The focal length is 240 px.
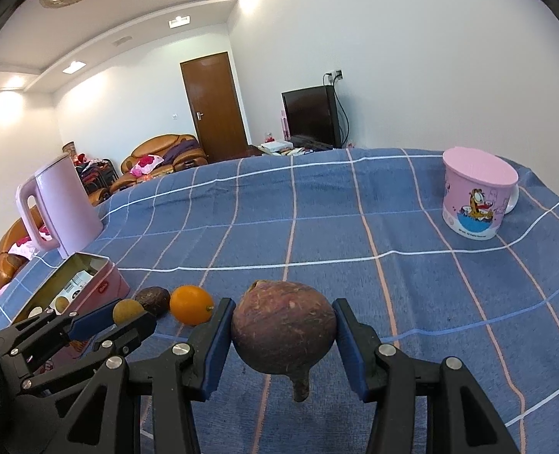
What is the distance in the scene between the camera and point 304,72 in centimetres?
170.9

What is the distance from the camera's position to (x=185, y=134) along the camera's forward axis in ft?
12.11

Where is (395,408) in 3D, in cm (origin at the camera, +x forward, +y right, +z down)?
(4.3, 3.1, 4.7)

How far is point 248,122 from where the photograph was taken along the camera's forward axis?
3956 mm

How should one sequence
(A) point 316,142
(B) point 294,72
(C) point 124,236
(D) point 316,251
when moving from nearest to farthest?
1. (D) point 316,251
2. (C) point 124,236
3. (A) point 316,142
4. (B) point 294,72

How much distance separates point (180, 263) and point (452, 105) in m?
1.12

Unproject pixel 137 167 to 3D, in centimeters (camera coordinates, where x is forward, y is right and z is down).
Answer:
(294.4, -207.3, -89.6)

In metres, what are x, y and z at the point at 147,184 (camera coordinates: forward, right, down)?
(0.431, -0.273, -0.092)

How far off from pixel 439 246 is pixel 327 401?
0.631 feet

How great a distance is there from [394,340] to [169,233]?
337mm

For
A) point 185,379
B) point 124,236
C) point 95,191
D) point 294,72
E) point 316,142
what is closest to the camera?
point 185,379

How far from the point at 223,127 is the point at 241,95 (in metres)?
0.70

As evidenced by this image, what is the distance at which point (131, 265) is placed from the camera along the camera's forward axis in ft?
0.95

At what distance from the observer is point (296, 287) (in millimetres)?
102

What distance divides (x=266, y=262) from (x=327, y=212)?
0.373ft

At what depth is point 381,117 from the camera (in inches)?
46.12

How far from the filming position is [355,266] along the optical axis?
0.695ft

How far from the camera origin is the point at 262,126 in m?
3.35

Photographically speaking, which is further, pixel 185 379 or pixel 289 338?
pixel 289 338

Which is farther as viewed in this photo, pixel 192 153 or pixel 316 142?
pixel 192 153

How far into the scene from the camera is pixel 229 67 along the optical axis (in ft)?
11.57

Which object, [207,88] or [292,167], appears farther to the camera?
[207,88]

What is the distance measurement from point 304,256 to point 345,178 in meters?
0.14
